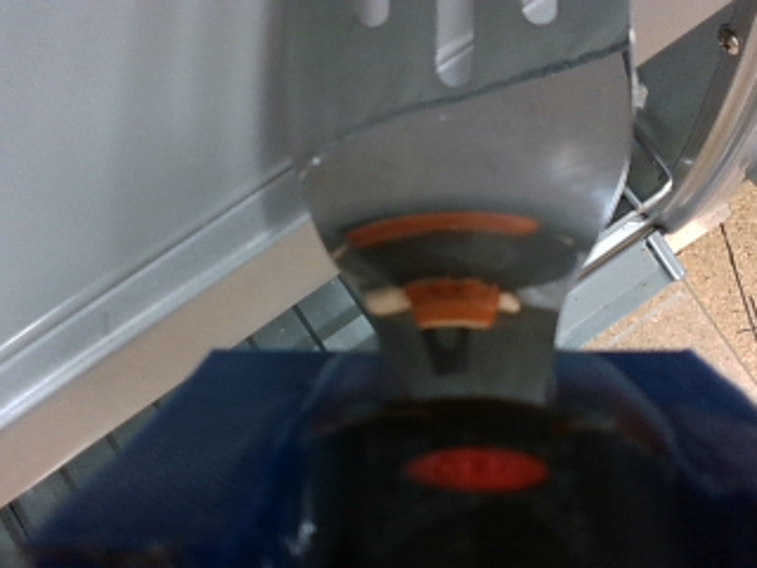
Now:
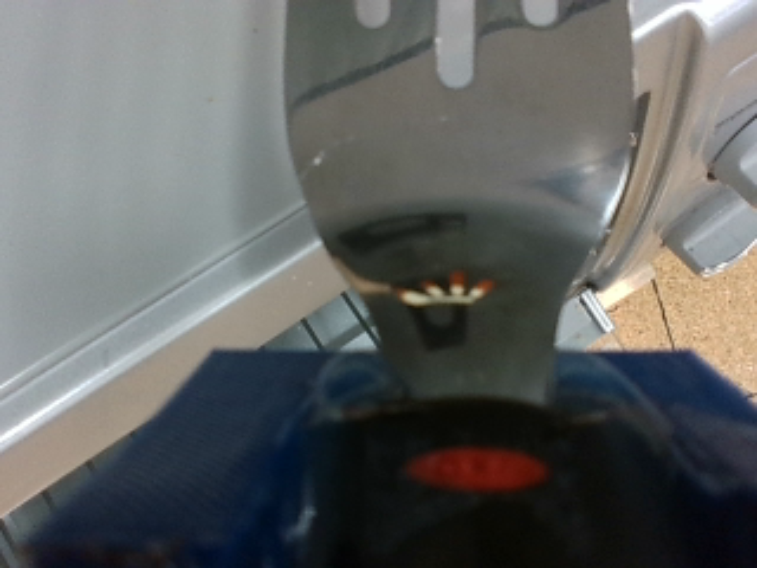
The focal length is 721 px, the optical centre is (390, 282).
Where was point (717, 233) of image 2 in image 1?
out of view
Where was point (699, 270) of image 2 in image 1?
out of view
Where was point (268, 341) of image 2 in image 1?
[303, 299]
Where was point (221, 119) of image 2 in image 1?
[238, 24]
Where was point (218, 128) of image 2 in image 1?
[235, 36]
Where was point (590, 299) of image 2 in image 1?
[657, 242]
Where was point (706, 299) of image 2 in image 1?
out of view
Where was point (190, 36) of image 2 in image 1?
out of view
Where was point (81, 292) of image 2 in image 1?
[76, 242]
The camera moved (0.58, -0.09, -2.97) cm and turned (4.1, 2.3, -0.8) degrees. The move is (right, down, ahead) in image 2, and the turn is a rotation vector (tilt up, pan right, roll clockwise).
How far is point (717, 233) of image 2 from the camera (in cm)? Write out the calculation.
Match in image 1: out of view, so can't triangulate
Depth by eye ≈ 29.2 cm
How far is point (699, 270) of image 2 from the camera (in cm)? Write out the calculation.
Match in image 1: out of view, so can't triangulate
Depth by eye ≈ 29.5 cm
